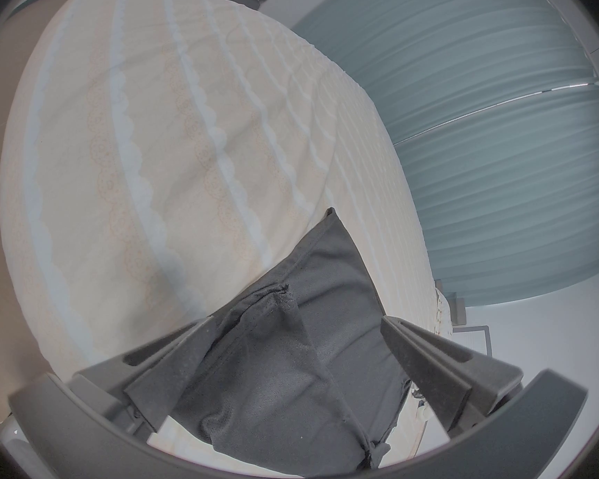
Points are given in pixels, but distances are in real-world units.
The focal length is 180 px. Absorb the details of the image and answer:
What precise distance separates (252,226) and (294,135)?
6.12 inches

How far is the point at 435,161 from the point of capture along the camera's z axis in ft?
3.702

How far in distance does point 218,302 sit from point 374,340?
0.281 metres

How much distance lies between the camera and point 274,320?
5.65 inches

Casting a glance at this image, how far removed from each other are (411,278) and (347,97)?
0.698 meters

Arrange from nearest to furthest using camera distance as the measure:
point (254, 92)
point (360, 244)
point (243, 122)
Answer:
point (243, 122)
point (254, 92)
point (360, 244)

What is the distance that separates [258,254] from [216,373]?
10.1cm

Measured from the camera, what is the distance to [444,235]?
1.298 meters

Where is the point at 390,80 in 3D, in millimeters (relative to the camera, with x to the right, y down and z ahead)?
(737, -1258, 1038)

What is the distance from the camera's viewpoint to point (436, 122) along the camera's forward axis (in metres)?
0.998

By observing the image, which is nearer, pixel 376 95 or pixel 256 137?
pixel 256 137

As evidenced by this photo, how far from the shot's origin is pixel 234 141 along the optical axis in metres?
0.158

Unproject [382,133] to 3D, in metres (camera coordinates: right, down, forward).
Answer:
(0.455, -0.573, 0.838)

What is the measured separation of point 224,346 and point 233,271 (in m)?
0.058

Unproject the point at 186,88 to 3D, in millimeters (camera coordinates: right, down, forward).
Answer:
(-110, -146, 123)

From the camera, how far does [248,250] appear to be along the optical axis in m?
0.154

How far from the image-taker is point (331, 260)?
22.3cm

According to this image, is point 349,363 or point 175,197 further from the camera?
point 349,363

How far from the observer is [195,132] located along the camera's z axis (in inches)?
5.05

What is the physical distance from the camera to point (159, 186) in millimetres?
105

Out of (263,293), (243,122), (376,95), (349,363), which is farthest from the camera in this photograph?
(376,95)

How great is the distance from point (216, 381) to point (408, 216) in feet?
2.967

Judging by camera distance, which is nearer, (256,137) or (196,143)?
(196,143)
